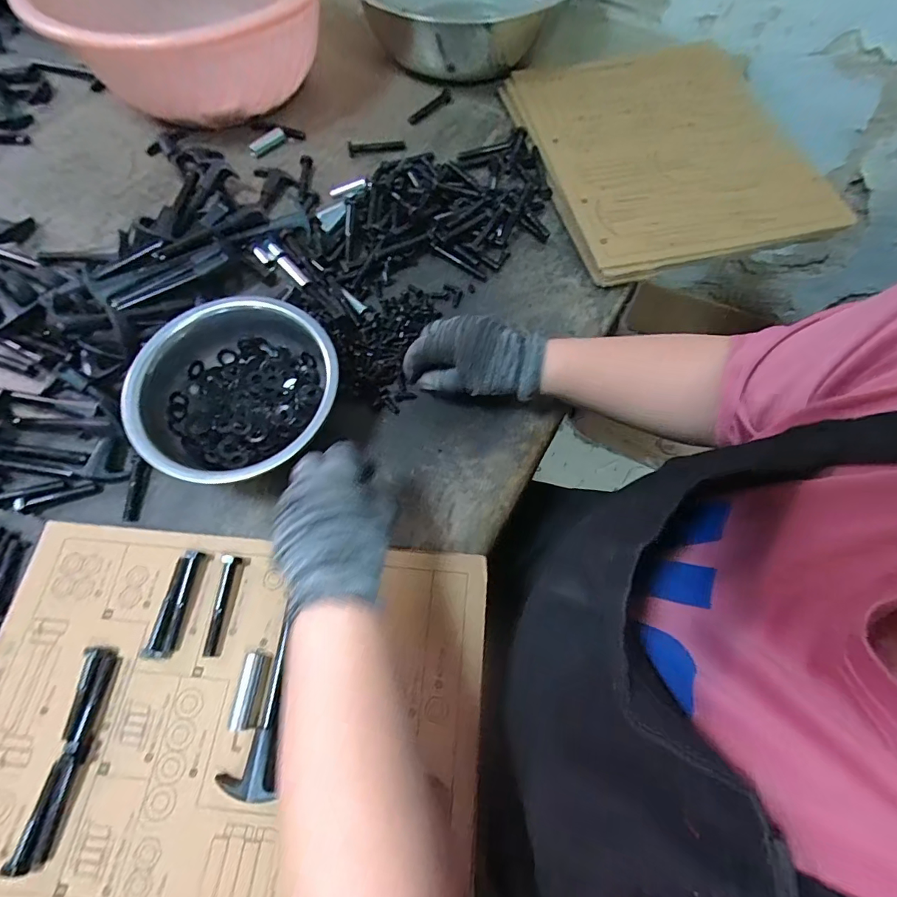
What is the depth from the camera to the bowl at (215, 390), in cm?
40.9
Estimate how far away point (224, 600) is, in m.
0.353
